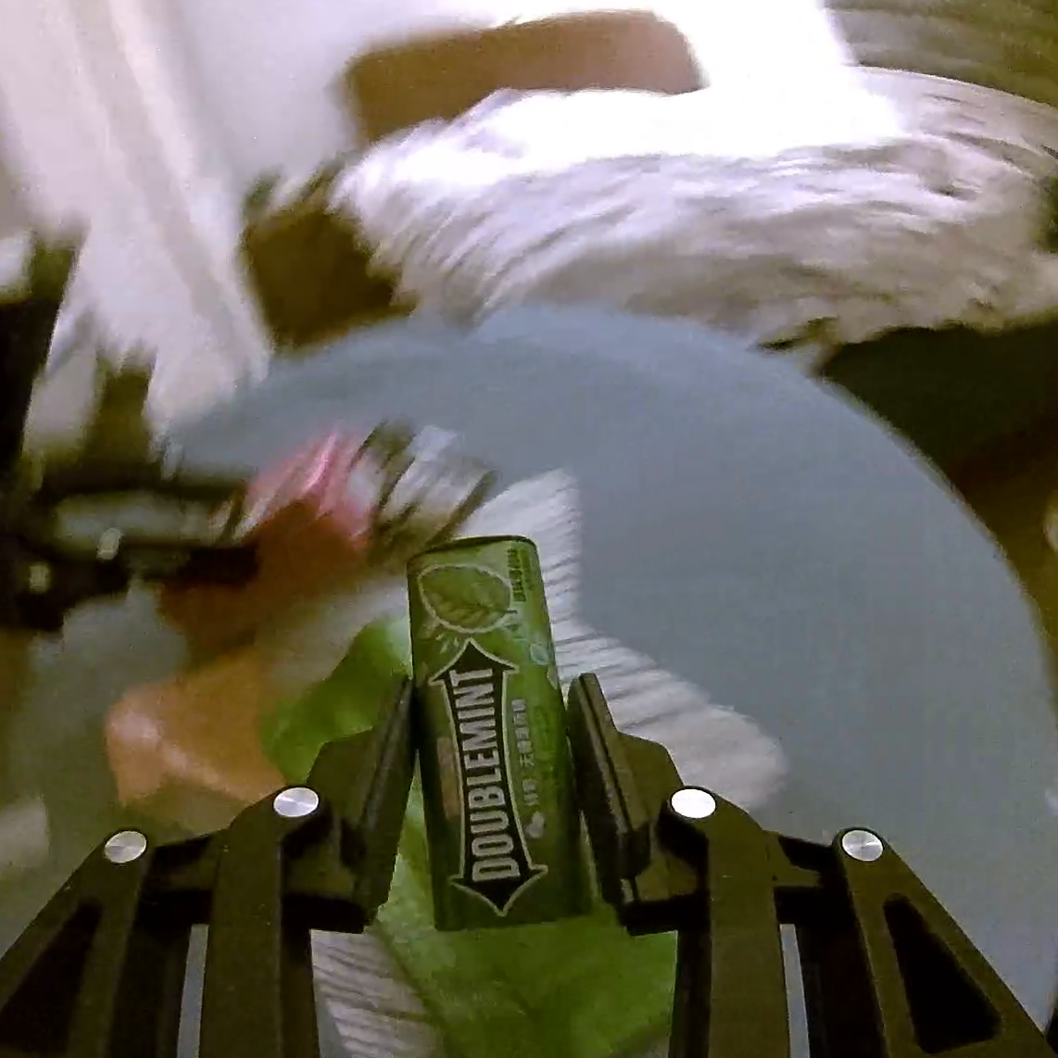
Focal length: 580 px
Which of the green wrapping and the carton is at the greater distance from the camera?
the carton
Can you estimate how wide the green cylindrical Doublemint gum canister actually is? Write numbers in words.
three centimetres
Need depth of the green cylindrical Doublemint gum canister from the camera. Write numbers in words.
ten centimetres
